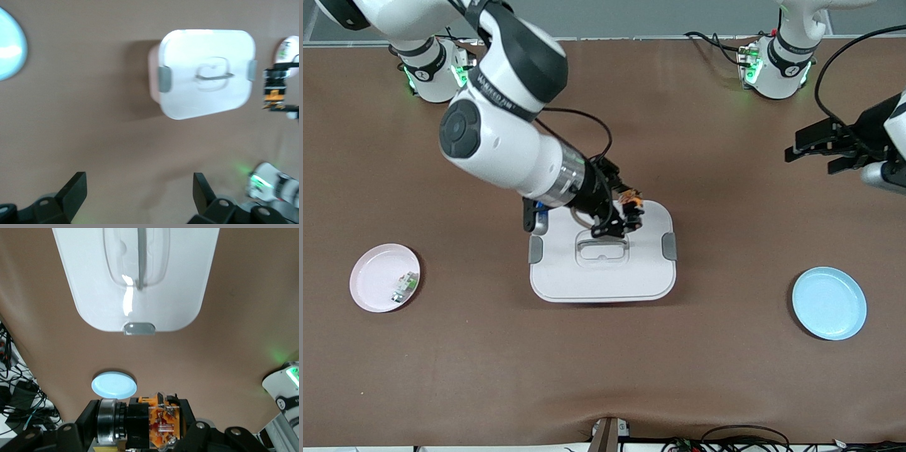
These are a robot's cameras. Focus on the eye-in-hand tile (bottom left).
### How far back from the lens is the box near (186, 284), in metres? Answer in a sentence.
The depth of the box near (186, 284) is 0.308 m.

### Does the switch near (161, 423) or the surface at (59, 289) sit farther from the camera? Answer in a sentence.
Between the switch near (161, 423) and the surface at (59, 289), the object deeper in the scene is the surface at (59, 289).

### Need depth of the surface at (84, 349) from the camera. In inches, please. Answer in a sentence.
The range from the camera to the surface at (84, 349) is 24.5 in.

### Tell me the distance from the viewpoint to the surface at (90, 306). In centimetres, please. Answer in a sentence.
The surface at (90, 306) sits 33.3 cm from the camera.

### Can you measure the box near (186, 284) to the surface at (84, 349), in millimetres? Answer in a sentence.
The distance separating the box near (186, 284) and the surface at (84, 349) is roughly 446 mm.

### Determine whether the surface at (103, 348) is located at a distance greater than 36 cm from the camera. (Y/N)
Y.

